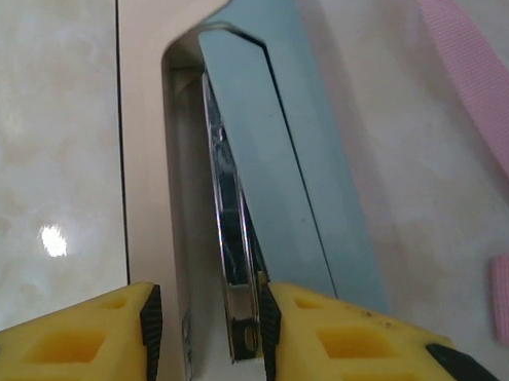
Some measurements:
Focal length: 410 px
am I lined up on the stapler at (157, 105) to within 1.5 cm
no
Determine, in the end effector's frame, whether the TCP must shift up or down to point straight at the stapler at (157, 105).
up
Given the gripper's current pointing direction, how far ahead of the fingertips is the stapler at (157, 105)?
37 mm
